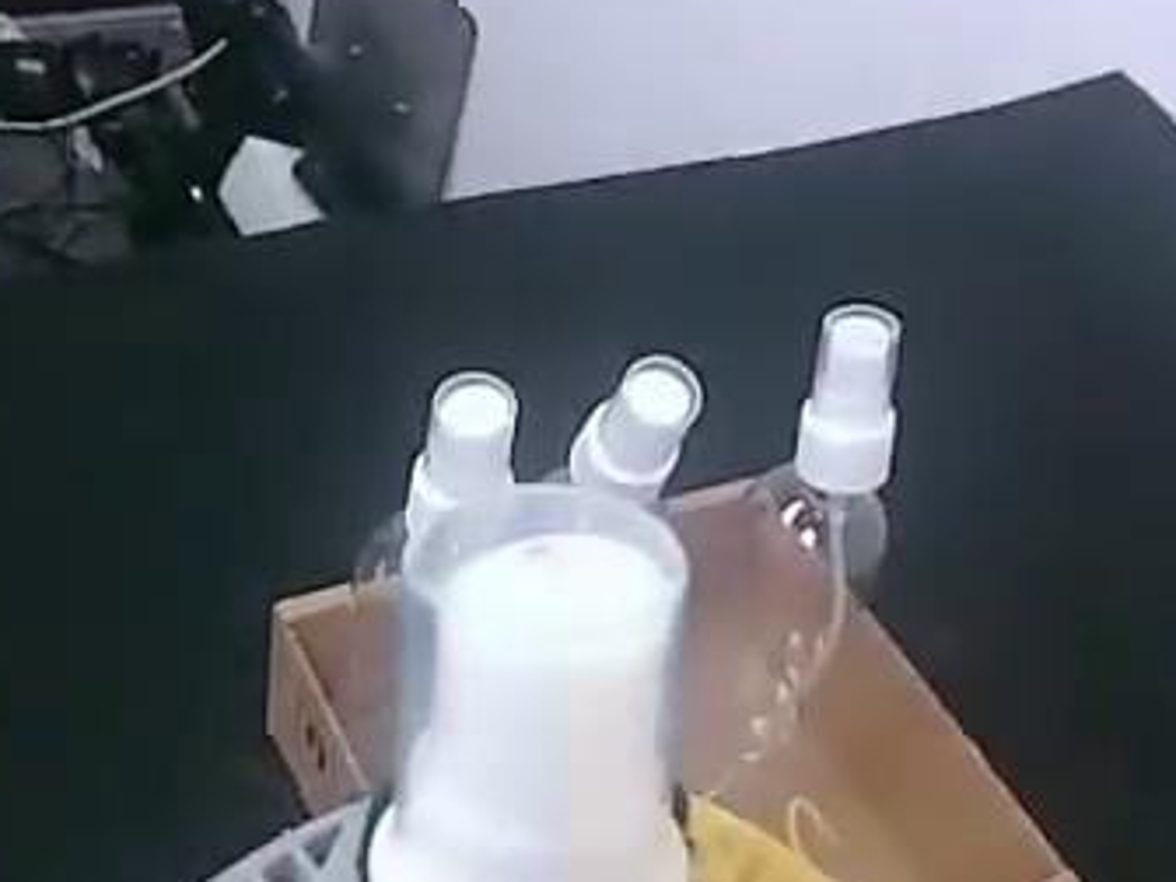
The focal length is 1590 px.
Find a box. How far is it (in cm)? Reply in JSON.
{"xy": [932, 845], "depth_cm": 44.0}
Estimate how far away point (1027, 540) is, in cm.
56.0
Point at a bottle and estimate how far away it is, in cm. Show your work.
Pixel: (631, 435)
Edge pixels: (597, 408), (681, 451)
Apparent span = √((681 − 597)² + (451 − 408)²) = 94 px
Actual span ≈ 2.3 cm
Depth = focal length × actual span ÷ apparent span = 1590 × 2.3 ÷ 94 = 38.9 cm
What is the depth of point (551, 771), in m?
0.108
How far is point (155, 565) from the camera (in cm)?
47.2
